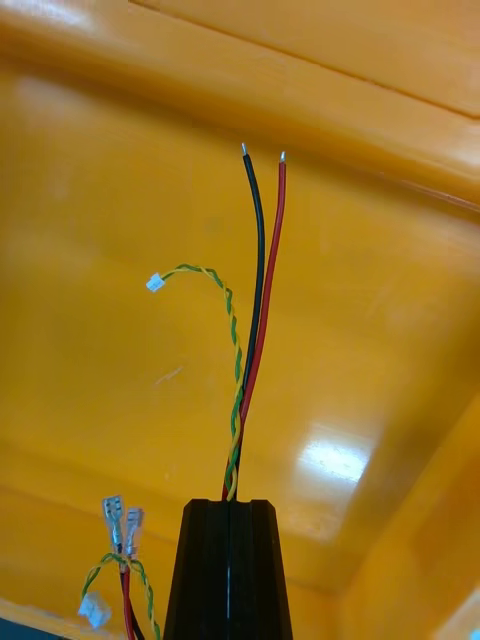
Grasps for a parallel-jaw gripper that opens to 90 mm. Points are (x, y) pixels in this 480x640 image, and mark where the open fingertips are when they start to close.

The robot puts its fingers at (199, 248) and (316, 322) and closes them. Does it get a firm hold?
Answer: No

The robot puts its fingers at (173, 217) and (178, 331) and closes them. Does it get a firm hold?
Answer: No

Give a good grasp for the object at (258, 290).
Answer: [[256, 340], [264, 225]]

